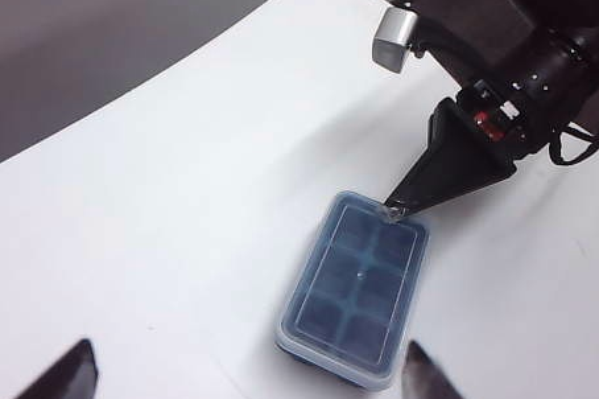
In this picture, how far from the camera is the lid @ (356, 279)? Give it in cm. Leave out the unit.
35
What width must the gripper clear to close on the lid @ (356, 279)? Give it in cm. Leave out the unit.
6
